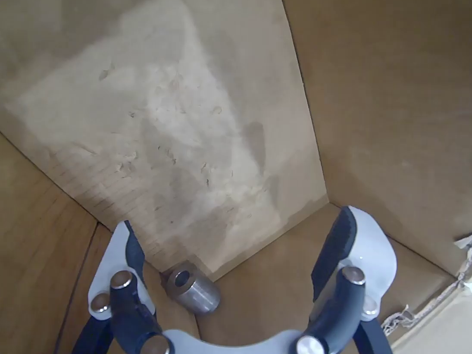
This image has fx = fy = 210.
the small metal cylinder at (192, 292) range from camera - 0.218 m.
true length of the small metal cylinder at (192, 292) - 0.066 m.
